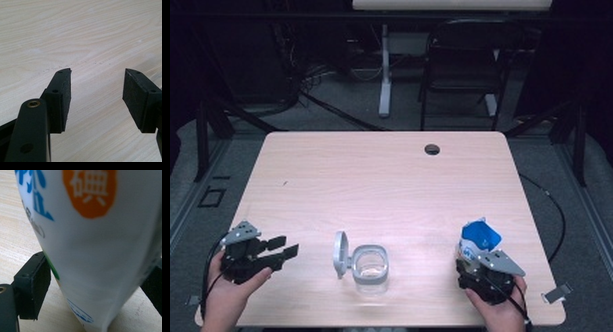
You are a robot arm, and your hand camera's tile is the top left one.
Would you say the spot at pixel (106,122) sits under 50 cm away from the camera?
Yes.
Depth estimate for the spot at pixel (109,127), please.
19.8 cm.
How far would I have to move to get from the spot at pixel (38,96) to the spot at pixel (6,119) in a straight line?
4.7 cm.
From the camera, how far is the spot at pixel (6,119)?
18.5 cm.
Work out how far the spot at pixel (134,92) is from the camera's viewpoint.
9.4 cm.
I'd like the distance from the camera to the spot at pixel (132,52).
28.1 cm.
